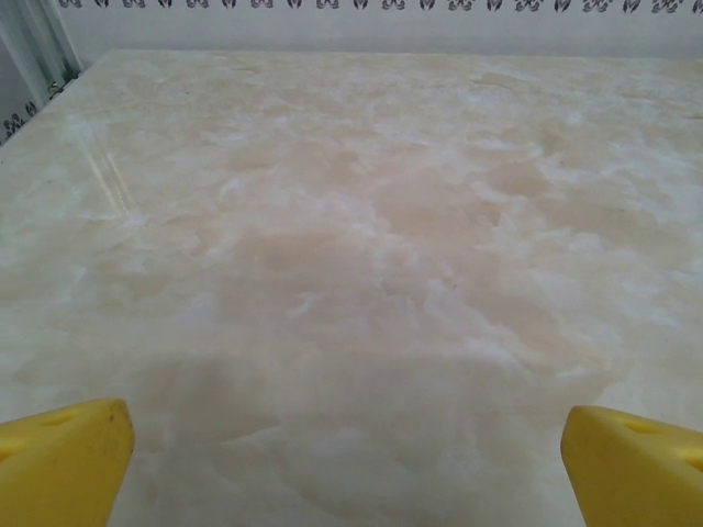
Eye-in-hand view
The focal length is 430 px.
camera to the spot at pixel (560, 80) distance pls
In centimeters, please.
36.4 cm.
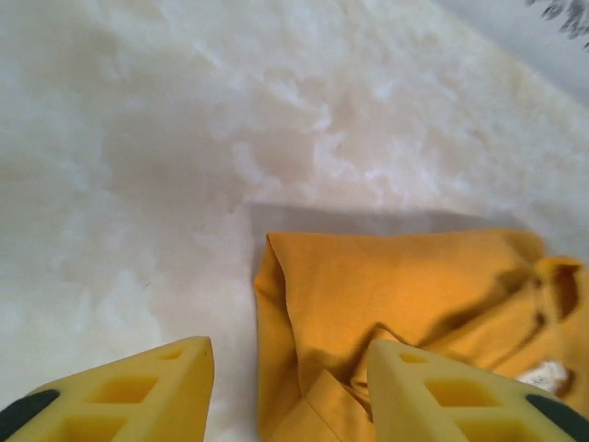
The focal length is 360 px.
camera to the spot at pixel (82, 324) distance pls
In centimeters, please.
14.9 cm.
